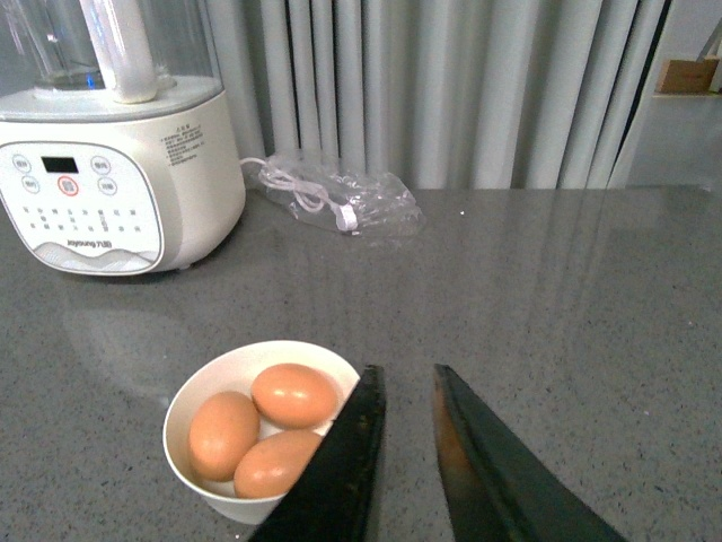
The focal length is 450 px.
For this image, determine the depth of the white bowl at 216,366. A rough figure will do. Approximately 0.30 m.
Which of the point at 577,54 and the point at 514,148 is at the front, depth-wise? That would be the point at 577,54.
how far apart the point at 514,148 and the white bowl at 216,366
A rough figure will do. Around 0.54 m, point to point.
